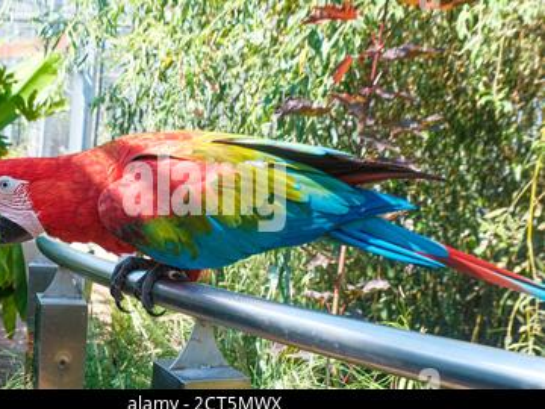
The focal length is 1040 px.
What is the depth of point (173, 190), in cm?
143.7
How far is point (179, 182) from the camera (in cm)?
142.3
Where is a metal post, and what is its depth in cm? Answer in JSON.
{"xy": [61, 334], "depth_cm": 143.7}
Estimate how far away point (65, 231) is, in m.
1.533
